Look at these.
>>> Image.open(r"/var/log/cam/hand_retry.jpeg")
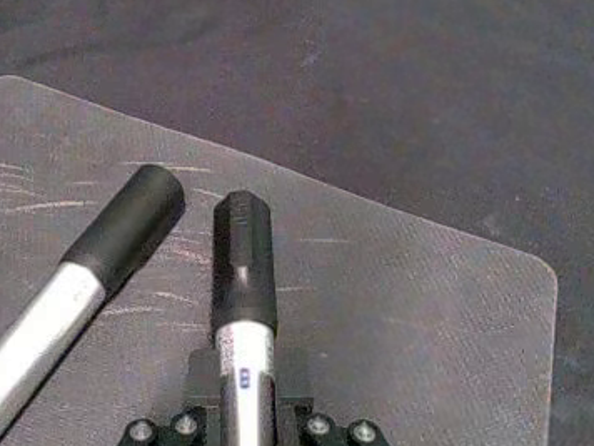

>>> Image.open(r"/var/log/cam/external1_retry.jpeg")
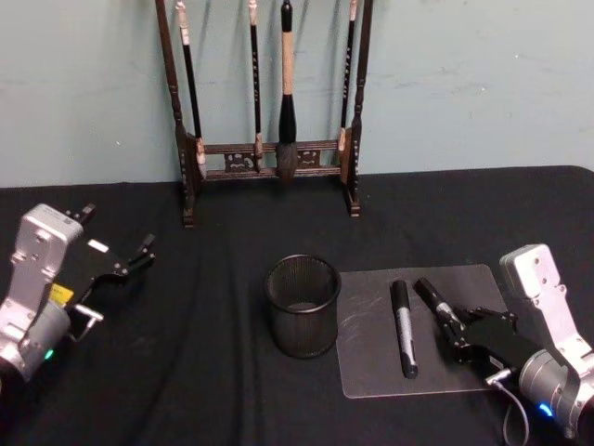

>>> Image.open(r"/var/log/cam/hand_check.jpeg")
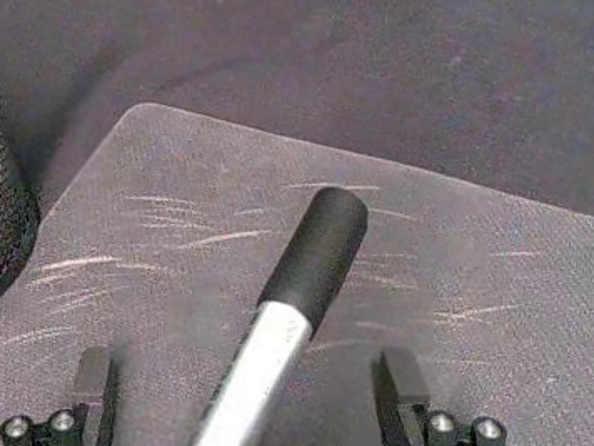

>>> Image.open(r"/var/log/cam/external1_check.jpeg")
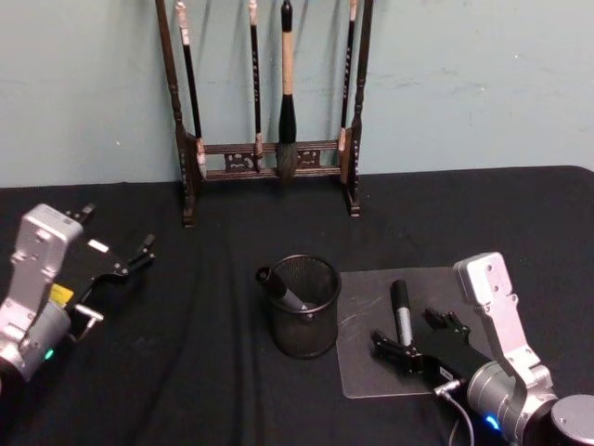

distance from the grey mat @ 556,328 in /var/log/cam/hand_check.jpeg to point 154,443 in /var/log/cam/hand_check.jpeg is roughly 12 centimeters
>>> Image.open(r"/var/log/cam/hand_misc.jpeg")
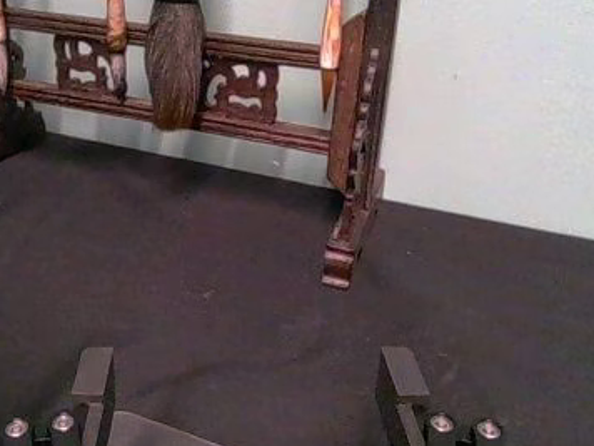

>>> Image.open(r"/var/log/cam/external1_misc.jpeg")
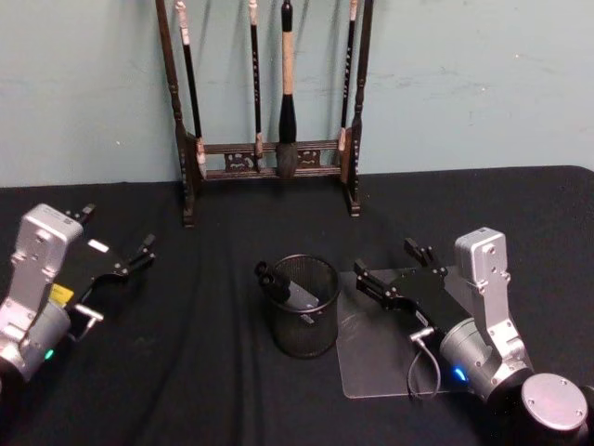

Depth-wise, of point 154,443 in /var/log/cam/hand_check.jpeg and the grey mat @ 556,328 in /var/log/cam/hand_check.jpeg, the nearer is point 154,443 in /var/log/cam/hand_check.jpeg.
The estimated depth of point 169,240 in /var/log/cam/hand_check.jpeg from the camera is 22 centimeters.
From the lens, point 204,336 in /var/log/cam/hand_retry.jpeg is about 20 centimeters away.
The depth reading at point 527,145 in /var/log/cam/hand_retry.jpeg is 28 centimeters.
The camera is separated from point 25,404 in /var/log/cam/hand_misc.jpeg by 25 centimeters.
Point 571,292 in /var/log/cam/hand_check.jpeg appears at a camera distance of 22 centimeters.
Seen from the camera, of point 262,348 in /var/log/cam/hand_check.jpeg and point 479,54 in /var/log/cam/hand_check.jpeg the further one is point 479,54 in /var/log/cam/hand_check.jpeg.
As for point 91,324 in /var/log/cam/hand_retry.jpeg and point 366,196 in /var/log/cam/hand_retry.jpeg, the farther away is point 366,196 in /var/log/cam/hand_retry.jpeg.
